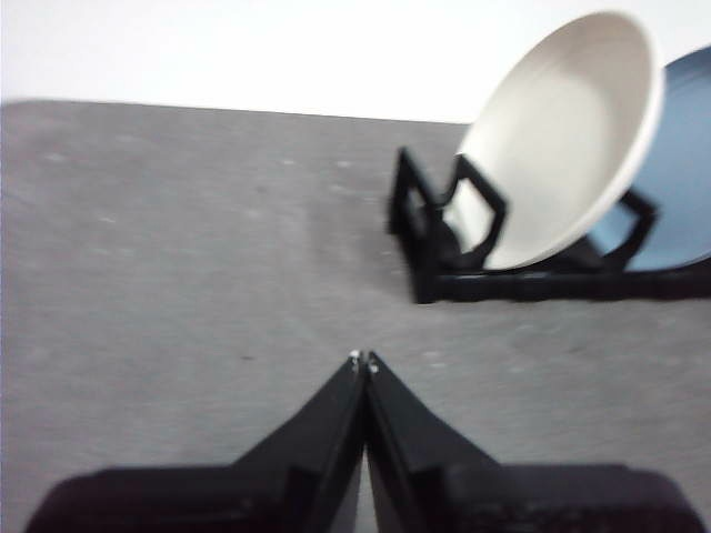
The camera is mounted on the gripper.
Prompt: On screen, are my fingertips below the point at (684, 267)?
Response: Yes.

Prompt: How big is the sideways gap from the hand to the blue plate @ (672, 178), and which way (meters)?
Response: Something like 0.256 meters right.

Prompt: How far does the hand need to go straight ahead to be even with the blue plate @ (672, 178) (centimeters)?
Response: The blue plate @ (672, 178): 30.6 centimeters.

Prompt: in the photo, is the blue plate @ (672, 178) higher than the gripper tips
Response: Yes.

